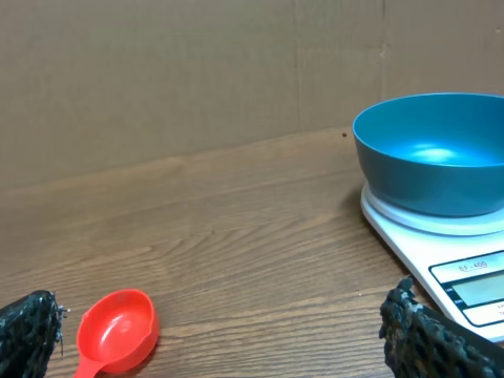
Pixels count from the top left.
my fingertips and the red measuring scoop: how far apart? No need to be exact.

I estimate 9in.

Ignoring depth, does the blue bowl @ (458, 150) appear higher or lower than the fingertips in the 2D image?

In the 2D image, the blue bowl @ (458, 150) appears higher than the fingertips.

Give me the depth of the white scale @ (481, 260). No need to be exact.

Close to 11in.

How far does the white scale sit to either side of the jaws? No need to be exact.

Roughly 8in to the right for the white scale.

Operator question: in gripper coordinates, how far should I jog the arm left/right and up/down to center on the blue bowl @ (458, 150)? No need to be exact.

Move the gripper 10in to the right and 2in down.

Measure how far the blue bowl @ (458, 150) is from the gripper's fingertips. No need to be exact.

approx 15in

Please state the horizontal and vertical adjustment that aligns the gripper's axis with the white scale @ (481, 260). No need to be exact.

Shift 8in to the right and 4in down.

